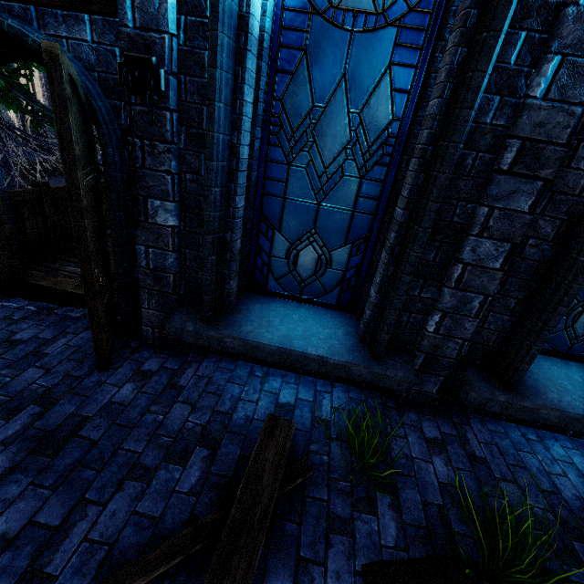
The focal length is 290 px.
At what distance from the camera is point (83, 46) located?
95.0 inches

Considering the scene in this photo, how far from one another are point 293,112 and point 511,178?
1.87 m

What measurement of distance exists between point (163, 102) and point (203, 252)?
122cm

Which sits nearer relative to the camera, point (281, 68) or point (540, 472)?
point (281, 68)

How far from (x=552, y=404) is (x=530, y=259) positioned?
1.37m

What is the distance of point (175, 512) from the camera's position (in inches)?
78.4

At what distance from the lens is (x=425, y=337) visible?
9.45 ft

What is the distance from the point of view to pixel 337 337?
120 inches

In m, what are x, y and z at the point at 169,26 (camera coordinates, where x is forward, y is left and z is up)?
(2.14, 0.90, 1.94)

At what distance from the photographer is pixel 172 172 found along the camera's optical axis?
2574 mm

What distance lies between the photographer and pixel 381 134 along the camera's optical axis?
262cm

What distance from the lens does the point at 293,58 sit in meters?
2.48

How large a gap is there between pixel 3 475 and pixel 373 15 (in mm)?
4347

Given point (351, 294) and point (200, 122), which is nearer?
point (200, 122)

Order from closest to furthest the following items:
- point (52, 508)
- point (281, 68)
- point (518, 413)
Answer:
point (52, 508)
point (281, 68)
point (518, 413)

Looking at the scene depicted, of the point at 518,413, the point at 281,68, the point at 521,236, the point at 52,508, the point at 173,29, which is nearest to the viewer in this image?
the point at 52,508

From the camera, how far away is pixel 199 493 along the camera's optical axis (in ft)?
6.95

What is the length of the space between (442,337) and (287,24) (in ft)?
10.1

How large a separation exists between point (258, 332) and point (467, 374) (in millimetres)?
2102

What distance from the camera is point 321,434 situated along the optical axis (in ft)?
8.93

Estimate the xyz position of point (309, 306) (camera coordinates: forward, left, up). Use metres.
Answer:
(3.43, -0.21, -0.17)

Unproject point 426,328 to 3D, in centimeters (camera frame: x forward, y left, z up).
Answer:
(287, -132, -36)

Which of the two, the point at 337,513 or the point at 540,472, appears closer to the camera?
the point at 337,513
